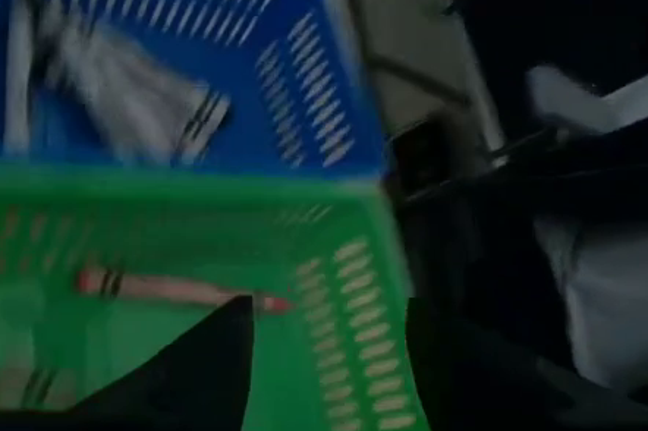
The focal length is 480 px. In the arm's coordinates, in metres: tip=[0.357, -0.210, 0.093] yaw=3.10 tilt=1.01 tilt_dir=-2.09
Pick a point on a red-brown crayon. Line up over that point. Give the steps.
Red-brown crayon: at (172, 288)
Where the gripper would land: (172, 386)
Gap right in the image ≈ -0.008 m
Gap up in the image ≈ 0.036 m
Image right, in the arm's axes = (cos(yaw), sin(yaw)) = (cos(3.10), sin(3.10)) = (-0.999, 0.042)
Image up, in the arm's axes = (-sin(yaw), cos(yaw)) = (-0.042, -0.999)
Move = gap right × image right + gap up × image up = -0.008 × (-0.999, 0.042) + 0.036 × (-0.042, -0.999) = (0.006, -0.036) m
Goal = tip + move = (0.357, -0.210) + (0.006, -0.036) = (0.363, -0.246) m
Distance to move = √(0.006² + (-0.036)²) = 0.036 m
Lined up before the move (within 0.02 m)? 0.036 ≥ 0.02, so no
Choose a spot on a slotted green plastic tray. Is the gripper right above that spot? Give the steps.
Slotted green plastic tray: at (354, 337)
Where the gripper would land: (172, 386)
Gap right in the image ≈ 0.067 m
Gap up in the image ≈ 0.025 m
Image right, in the arm's axes = (cos(yaw), sin(yaw)) = (cos(3.10), sin(3.10)) = (-0.999, 0.042)
Image up, in the arm's axes = (-sin(yaw), cos(yaw)) = (-0.042, -0.999)
Move = gap right × image right + gap up × image up = 0.067 × (-0.999, 0.042) + 0.025 × (-0.042, -0.999) = (-0.068, -0.022) m
Goal = tip + move = (0.357, -0.210) + (-0.068, -0.022) = (0.289, -0.232) m
Distance to move = √((-0.068)² + (-0.022)²) = 0.071 m
Lined up (within 0.02 m)? 0.071 ≥ 0.02, so no
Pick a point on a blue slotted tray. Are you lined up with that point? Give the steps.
Blue slotted tray: at (302, 103)
Where the gripper would land: (172, 386)
Gap right in the image ≈ 0.034 m
Gap up in the image ≈ 0.134 m
Image right, in the arm's axes = (cos(yaw), sin(yaw)) = (cos(3.10), sin(3.10)) = (-0.999, 0.042)
Image up, in the arm's axes = (-sin(yaw), cos(yaw)) = (-0.042, -0.999)
Move = gap right × image right + gap up × image up = 0.034 × (-0.999, 0.042) + 0.134 × (-0.042, -0.999) = (-0.040, -0.132) m
Goal = tip + move = (0.357, -0.210) + (-0.040, -0.132) = (0.317, -0.342) m
Distance to move = √((-0.040)² + (-0.132)²) = 0.138 m
Lined up (within 0.02 m)? 0.138 ≥ 0.02, so no
